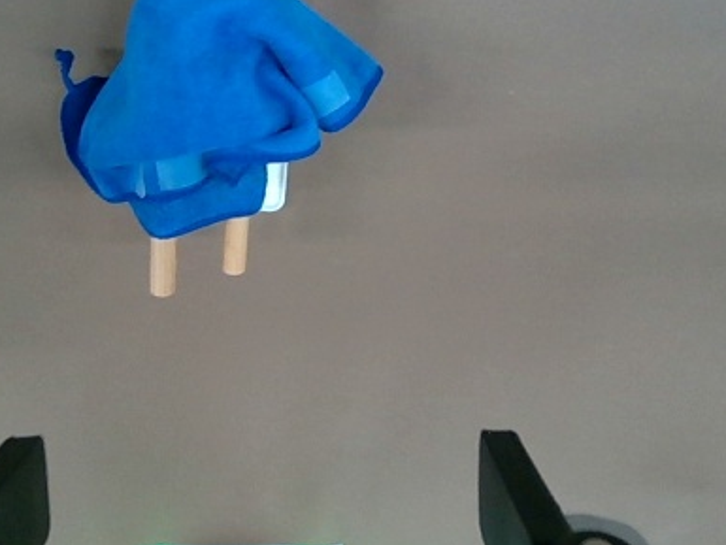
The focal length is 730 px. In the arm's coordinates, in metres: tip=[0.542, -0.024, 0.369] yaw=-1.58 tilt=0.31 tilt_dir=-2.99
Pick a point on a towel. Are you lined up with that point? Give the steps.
Towel: pixel (229, 82)
Where the gripper would land: (269, 127)
Error right in the picture: about -0.018 m
Error up in the picture: about 0.024 m
Picture right, in the arm's axes = (cos(yaw), sin(yaw)) = (cos(-1.58), sin(-1.58)) = (-0.009, -1.000)
Picture up, in the arm's axes = (-sin(yaw), cos(yaw)) = (1.000, -0.009)
Move = error right * picture right + error up * picture up = -0.018 * (-0.009, -1.000) + 0.024 * (1.000, -0.009) = (0.024, 0.018) m
New position = tip + move = (0.542, -0.024) + (0.024, 0.018) = (0.566, -0.006) m
Length of the move = sqrt(0.024^2 + 0.018^2) = 0.030 m
Lined up (within 0.02 m)? 0.030 >= 0.02, so no
